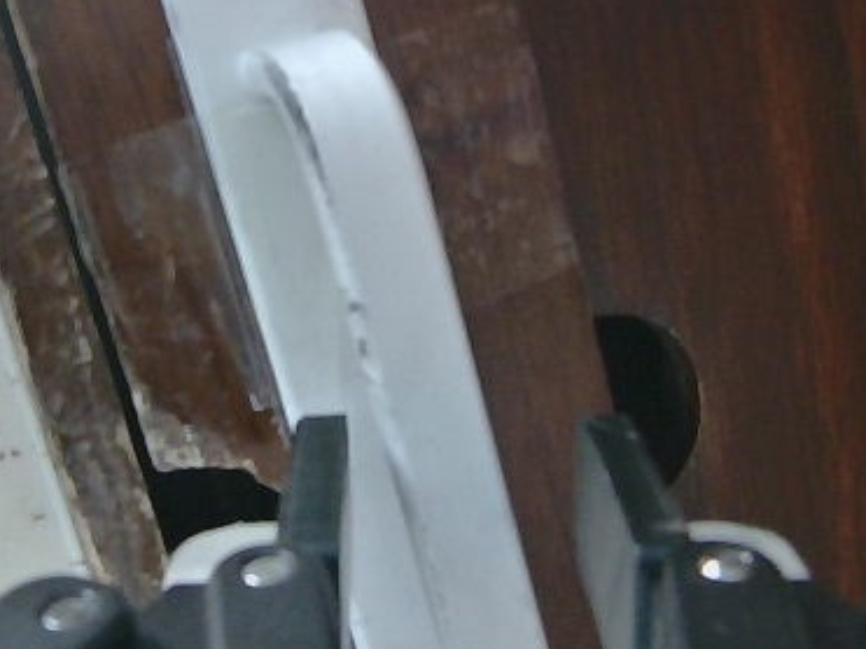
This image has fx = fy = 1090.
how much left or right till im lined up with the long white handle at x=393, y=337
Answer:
1.0 cm to the left
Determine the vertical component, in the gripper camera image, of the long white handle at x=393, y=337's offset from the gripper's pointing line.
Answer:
2.1 cm up
